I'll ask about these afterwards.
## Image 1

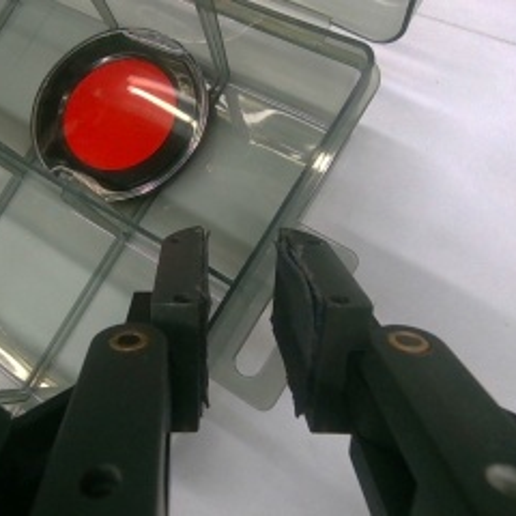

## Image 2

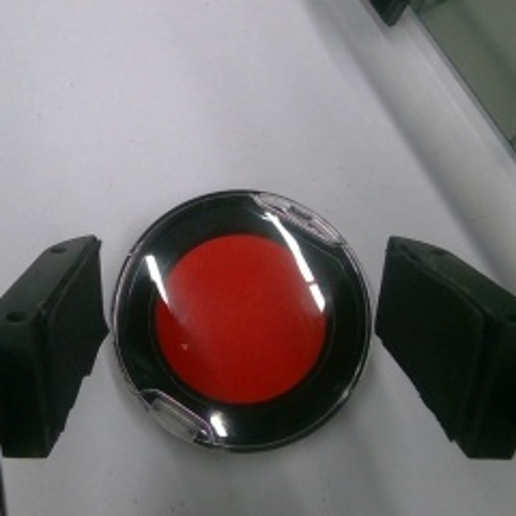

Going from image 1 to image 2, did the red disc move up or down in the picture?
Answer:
down
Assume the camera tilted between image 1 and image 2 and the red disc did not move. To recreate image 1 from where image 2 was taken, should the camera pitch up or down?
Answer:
down
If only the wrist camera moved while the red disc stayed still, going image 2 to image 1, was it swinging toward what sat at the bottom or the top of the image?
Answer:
the bottom
